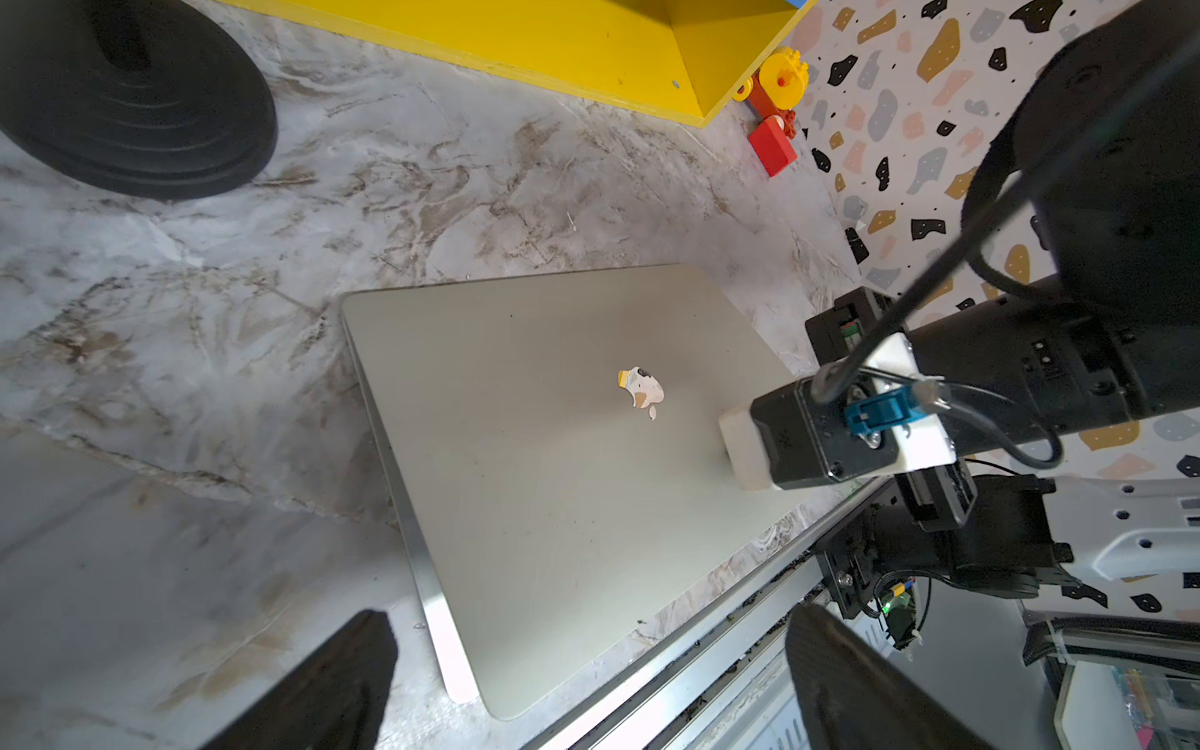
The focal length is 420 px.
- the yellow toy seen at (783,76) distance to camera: 0.52 metres
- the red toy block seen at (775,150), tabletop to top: 0.03 metres
